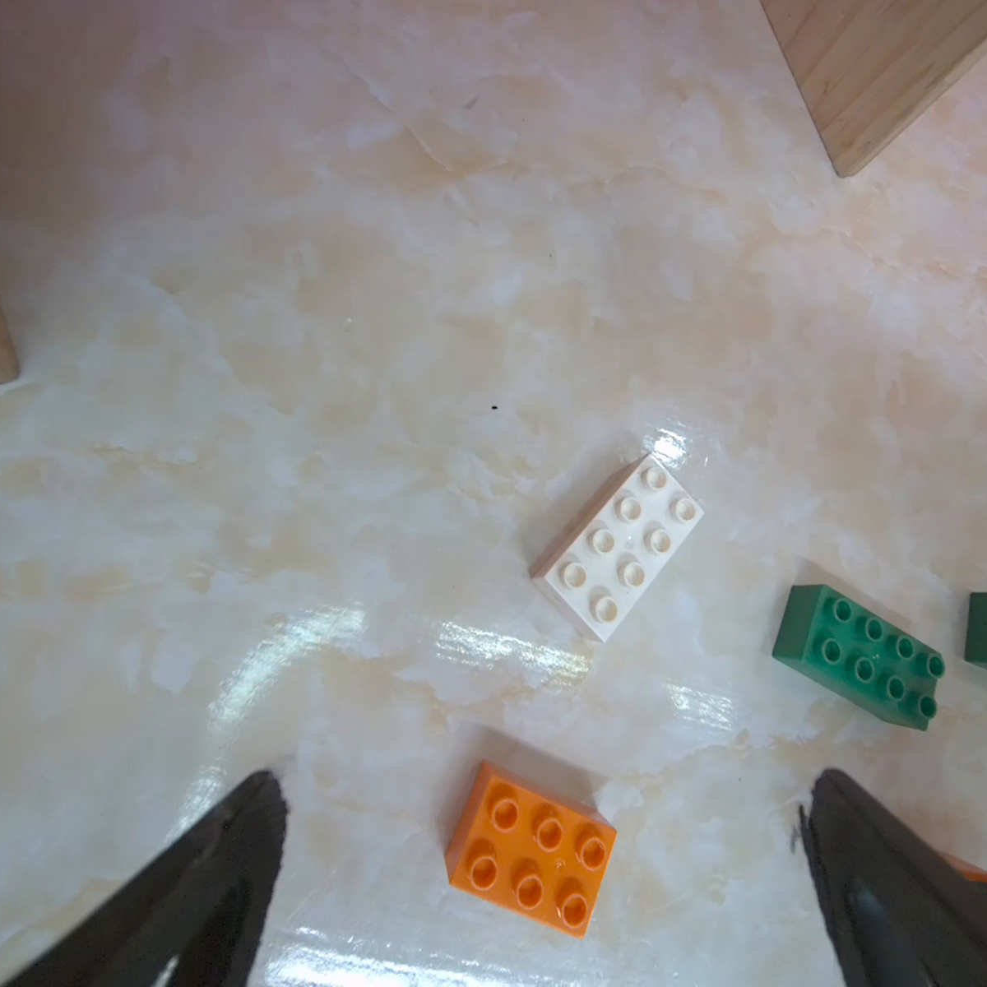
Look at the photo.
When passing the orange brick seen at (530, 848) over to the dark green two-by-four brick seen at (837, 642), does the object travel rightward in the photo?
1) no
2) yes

2)

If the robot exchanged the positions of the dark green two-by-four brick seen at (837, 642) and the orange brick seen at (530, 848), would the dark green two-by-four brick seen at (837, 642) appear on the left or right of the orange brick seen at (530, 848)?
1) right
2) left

2)

